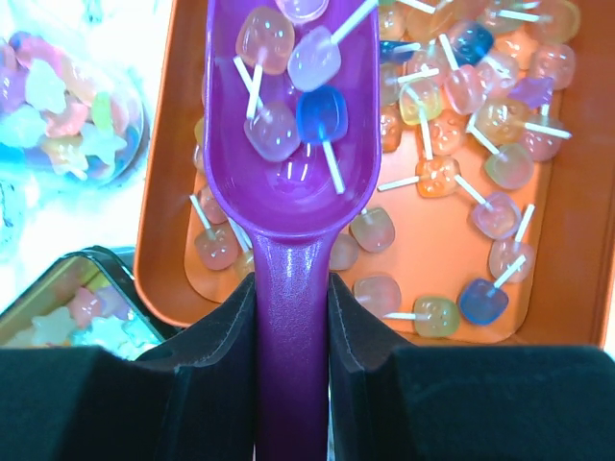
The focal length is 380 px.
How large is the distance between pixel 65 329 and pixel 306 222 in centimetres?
15.5

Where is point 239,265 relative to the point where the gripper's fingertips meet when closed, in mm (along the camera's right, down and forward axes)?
(-30, -3, 47)

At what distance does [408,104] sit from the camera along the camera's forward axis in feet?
0.62

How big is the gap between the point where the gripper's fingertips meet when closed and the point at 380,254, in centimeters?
6.3

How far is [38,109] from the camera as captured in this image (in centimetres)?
16.2

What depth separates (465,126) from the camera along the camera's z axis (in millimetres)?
189

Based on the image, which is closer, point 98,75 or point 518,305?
point 98,75

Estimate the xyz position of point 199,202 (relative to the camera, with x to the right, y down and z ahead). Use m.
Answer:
(-0.058, -0.016, 0.198)

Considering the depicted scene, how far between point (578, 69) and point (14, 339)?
307mm

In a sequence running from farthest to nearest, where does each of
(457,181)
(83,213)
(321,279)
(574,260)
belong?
(83,213) → (457,181) → (574,260) → (321,279)

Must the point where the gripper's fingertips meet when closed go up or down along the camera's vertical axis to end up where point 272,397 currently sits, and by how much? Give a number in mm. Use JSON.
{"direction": "down", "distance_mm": 30}

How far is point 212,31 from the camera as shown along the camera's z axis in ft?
0.42

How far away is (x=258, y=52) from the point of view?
0.14 m

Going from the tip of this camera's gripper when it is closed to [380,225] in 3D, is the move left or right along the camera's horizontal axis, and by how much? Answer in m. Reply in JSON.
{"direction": "right", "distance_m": 0.042}

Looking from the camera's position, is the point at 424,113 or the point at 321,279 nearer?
the point at 321,279

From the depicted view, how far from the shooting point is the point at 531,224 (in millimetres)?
191

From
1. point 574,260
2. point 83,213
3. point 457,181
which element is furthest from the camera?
point 83,213

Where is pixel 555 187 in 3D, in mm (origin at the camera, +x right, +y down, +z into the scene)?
(122, -22, 186)

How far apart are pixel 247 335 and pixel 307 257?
0.03m

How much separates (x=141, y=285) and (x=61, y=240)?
96mm

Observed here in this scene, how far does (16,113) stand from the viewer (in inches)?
6.35

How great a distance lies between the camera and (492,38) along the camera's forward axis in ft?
0.61

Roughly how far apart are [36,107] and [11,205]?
0.08 metres

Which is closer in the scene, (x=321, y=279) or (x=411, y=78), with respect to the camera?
(x=321, y=279)

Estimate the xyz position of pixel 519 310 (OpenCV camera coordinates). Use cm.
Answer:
(10.7, 4.0, 19.2)

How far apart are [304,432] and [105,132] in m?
0.15

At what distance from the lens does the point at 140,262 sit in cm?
14.8
